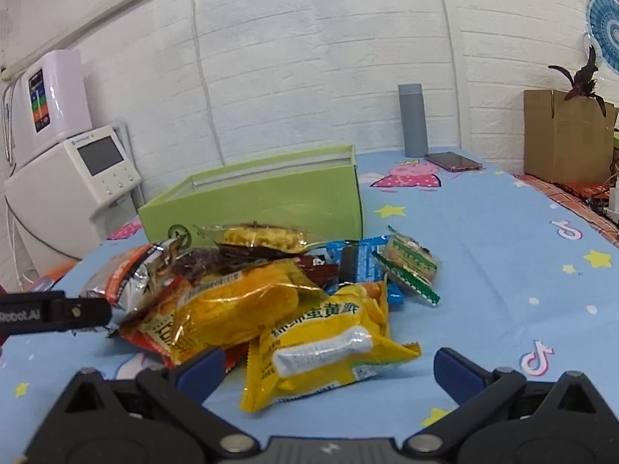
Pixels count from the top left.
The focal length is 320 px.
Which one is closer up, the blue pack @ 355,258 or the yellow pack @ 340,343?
yellow pack
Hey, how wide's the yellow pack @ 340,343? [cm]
5.1
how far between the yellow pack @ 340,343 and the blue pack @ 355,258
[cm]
12.1
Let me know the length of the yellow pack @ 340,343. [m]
0.102
